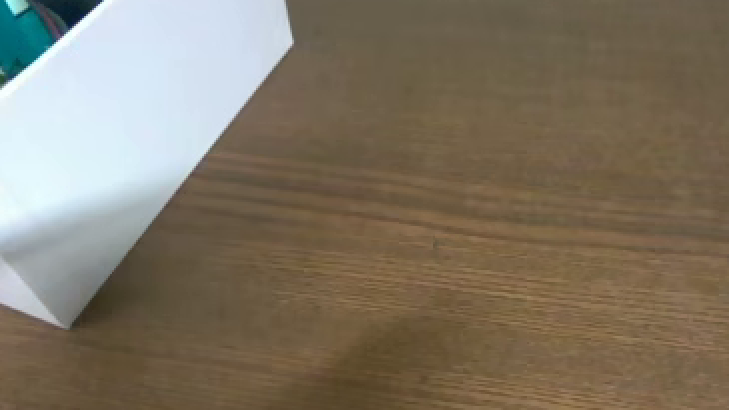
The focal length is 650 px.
If I'm looking through this camera, how far away is the surface at <562, 253>?
25.5 cm
What's the distance from my viewpoint to the surface at <636, 291>?
24.0 cm
Please estimate how far the surface at <320, 277> lies from the surface at <464, 169>.
8.3 cm
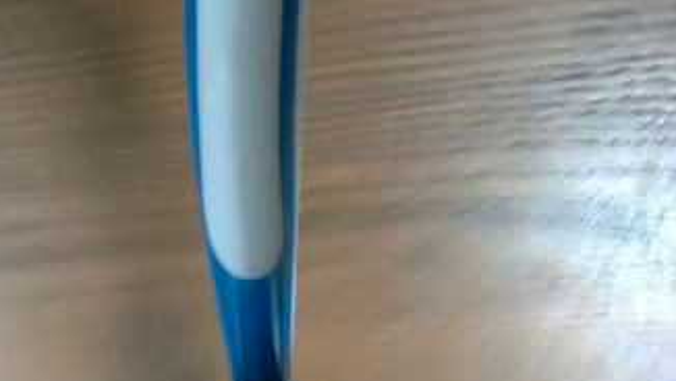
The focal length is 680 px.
If I'm looking through this camera, how far away is the surface at <465, 170>?
13.5 cm
What's the distance from my viewpoint to the surface at <152, 98>?
12.6 cm
Please estimate how far the surface at <63, 5> lies from the surface at <465, 170>.
8.2 cm
